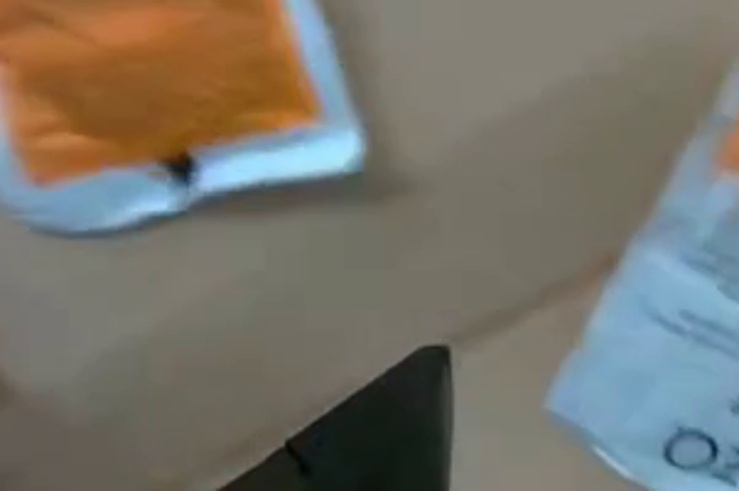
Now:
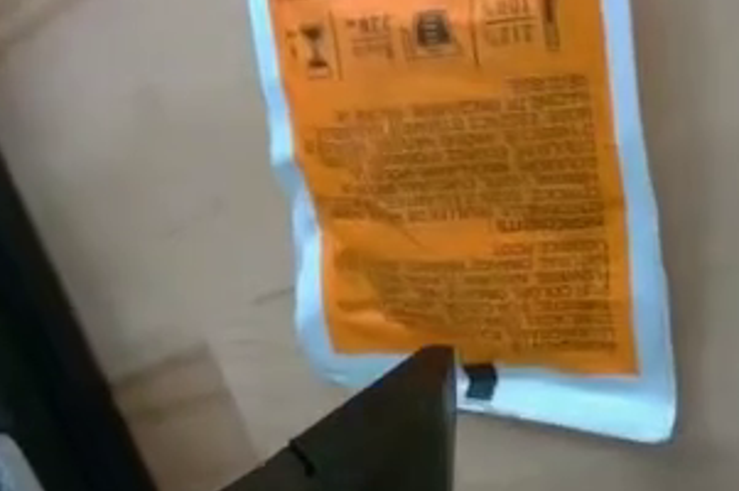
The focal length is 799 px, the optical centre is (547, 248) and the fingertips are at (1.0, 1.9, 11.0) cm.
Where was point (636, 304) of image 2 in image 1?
[304, 47]
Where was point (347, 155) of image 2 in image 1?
out of view
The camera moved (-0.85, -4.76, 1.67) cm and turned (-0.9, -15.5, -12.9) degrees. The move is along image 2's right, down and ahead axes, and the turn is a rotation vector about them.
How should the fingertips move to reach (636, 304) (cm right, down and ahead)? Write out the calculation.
In image 1: (304, 47)
Lens distortion: small
With the camera's turn undone = (304, 47) rotated by (0.9, 15.5, 12.9) degrees = (575, 17)
Disparity in y = 17 - 304 = -287 px
Pixels from centre = 17 - 248 = -231 px
Depth = (focal length × move down - pixels from centre × move ahead) / disparity = (799 × (-4.76) - (-231) × 1.67) / (-287) = (-3803.24 - (-385.77)) / (-287) = -3417.47 / (-287) = 11.9 cm
Right of the camera = (x - centre x) × depth / focal length = (636 - 547) × 11.9 / 799 = 1.3 cm
Down from the camera = (y - centre y) × depth / focal length = (304 - 248) × 11.9 / 799 = 0.8 cm
From the fingertips = (right, down, depth) - fingertips = (1.3, 0.8, 11.9) - (1.0, 1.9, 11.0) = (0.3, -1.1, 0.9) cm
Between the fingers? maybe
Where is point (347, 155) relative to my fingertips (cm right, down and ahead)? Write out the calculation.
In image 1: out of view, so can't triangulate
Estimated depth ≈ 12.6 cm
Right of the camera = (x - centre x) × depth / focal length = (347 - 547) × 12.6 / 799 = -3.2 cm
Down from the camera = (y - centre y) × depth / focal length = (155 - 248) × 12.6 / 799 = -1.5 cm
From the fingertips = (right, down, depth) - fingertips = (-3.2, -1.5, 12.6) - (1.0, 1.9, 11.0) = (-4.2, -3.4, 1.6) cm
Between the fingers? no
